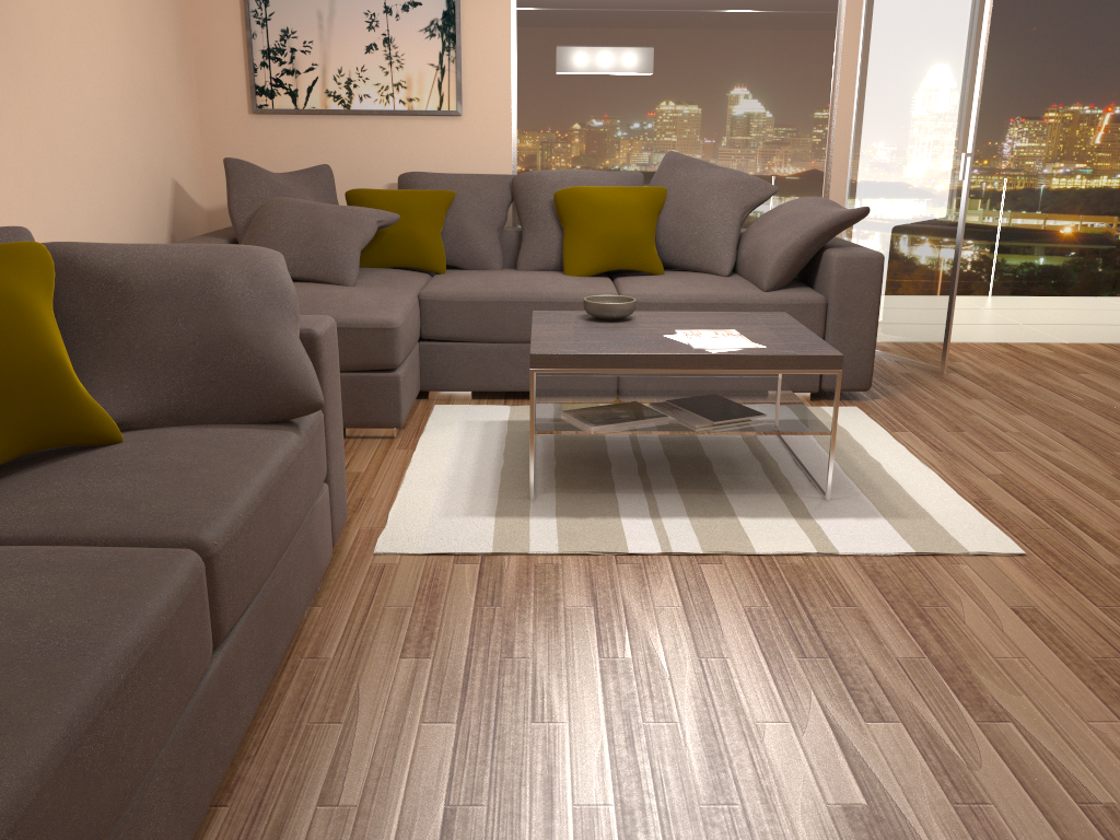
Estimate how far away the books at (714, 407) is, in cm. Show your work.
Opposite edges: (666, 402), (763, 414)
Real size: about 38.0 cm
Size in the image = sqrt((763 - 666)^2 + (414 - 402)^2) = 98 px
Focal length: about 970 px
Distance = focal length * real size / size in the image = 970 * 38.0 / 98 = 376.1 cm
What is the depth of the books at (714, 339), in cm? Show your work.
Opposite edges: (664, 335), (764, 346)
Real size: about 37.7 cm
Size in the image = sqrt((764 - 664)^2 + (346 - 335)^2) = 101 px
Distance = focal length * real size / size in the image = 970 * 37.7 / 101 = 362.1 cm
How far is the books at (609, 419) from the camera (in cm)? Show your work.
Opposite edges: (565, 421), (664, 413)
Real size: about 37.6 cm
Size in the image = sqrt((664 - 565)^2 + (421 - 413)^2) = 99 px
Distance = focal length * real size / size in the image = 970 * 37.6 / 99 = 368.4 cm
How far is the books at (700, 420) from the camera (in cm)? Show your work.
Opposite edges: (653, 405), (760, 415)
Real size: about 41.4 cm
Size in the image = sqrt((760 - 653)^2 + (415 - 405)^2) = 107 px
Distance = focal length * real size / size in the image = 970 * 41.4 / 107 = 375.3 cm
